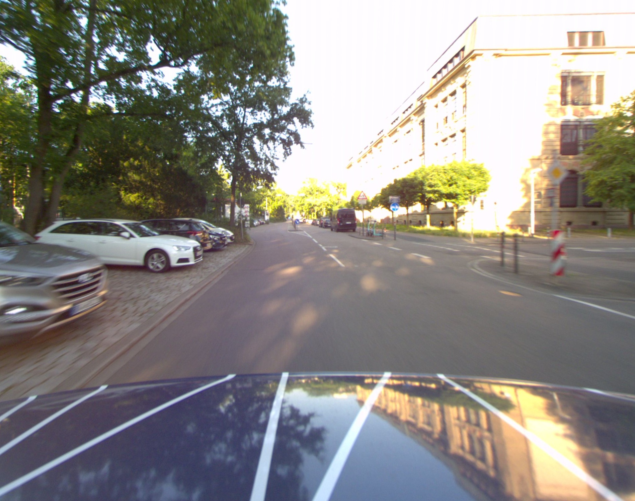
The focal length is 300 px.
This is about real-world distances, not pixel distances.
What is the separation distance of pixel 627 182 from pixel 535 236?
9.44 meters

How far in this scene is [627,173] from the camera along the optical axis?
950 inches

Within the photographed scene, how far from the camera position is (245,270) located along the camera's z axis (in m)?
9.51

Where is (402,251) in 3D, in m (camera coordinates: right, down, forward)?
(3.35, -0.03, 12.82)

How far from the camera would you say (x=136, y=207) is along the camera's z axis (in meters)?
17.5

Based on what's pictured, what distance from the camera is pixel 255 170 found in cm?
1648

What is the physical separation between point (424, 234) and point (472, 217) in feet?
30.8

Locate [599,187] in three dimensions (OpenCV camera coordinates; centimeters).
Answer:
(2145, -502, 2539)

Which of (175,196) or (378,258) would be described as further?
(175,196)

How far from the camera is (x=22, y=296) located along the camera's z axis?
9.29 ft

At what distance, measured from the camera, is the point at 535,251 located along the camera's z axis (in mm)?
14152

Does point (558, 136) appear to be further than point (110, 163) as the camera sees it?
Yes

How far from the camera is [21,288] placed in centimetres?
280

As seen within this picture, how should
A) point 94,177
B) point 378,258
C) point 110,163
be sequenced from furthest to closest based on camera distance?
point 110,163, point 94,177, point 378,258

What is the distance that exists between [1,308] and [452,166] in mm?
24186

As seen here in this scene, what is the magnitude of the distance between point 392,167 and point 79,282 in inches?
2204

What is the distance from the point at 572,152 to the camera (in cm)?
2973

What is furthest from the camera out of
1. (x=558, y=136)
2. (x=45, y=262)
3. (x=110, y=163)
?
(x=558, y=136)

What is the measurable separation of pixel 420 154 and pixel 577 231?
74.1ft

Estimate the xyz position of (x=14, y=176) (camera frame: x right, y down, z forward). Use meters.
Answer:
(-22.04, -5.30, 19.28)

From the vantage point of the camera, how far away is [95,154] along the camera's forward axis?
17569 millimetres

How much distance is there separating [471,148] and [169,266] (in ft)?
99.4
